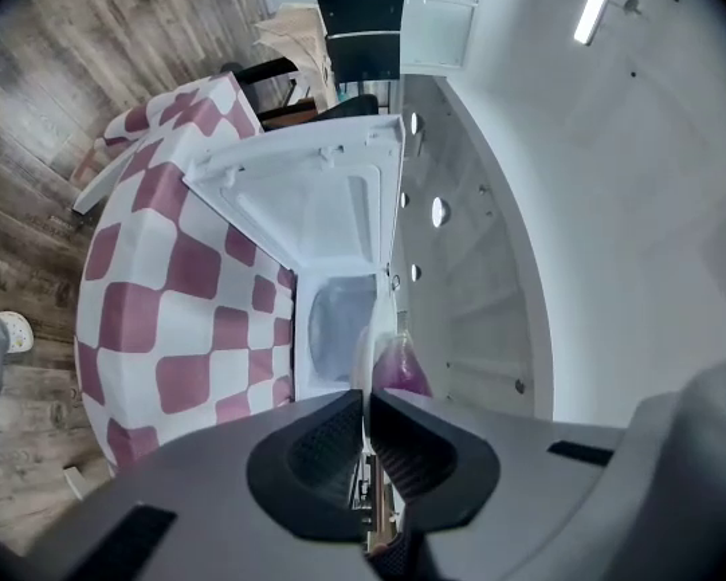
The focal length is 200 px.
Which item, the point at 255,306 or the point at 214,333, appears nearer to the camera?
the point at 214,333

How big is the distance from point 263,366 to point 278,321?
11.2 centimetres

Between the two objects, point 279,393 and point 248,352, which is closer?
point 248,352

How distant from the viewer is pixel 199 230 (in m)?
0.210

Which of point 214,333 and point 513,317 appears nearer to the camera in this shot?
point 214,333

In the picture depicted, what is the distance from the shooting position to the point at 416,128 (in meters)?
4.137

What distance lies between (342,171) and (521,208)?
5.833ft

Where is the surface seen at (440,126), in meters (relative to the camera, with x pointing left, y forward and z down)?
(-1.976, 4.091, -4.111)

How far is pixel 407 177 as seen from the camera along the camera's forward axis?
509.9cm

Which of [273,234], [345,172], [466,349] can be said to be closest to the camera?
[345,172]

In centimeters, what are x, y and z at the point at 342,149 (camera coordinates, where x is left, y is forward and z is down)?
(1.8, 16.4, -13.0)

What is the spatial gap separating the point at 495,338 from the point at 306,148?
419.6 centimetres

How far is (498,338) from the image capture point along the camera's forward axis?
3.265 m

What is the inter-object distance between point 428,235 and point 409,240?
0.637 metres

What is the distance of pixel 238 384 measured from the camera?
0.911ft

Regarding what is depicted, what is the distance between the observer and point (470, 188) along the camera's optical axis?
3.687 metres

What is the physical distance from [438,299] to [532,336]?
4580 millimetres

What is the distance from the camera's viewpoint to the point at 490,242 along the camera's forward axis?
3.380 m

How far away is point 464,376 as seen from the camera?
4334mm

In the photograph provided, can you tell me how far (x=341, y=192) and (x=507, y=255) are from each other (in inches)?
144.90

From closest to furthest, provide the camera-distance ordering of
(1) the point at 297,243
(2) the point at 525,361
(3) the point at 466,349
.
(1) the point at 297,243 < (2) the point at 525,361 < (3) the point at 466,349

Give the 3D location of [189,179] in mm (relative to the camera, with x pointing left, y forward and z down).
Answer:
(193, 167, -124)

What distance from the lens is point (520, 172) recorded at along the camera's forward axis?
4.709 ft
